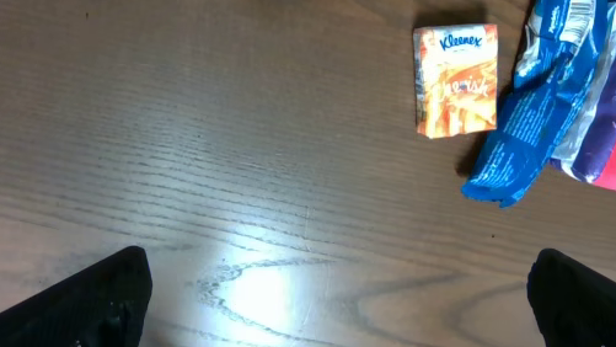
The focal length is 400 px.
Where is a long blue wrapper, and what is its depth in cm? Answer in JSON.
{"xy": [568, 21], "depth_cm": 26.9}
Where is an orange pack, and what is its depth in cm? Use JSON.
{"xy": [455, 49], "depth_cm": 25.9}
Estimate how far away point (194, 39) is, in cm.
25.8
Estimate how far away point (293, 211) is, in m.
0.30
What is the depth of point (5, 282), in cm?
26.8
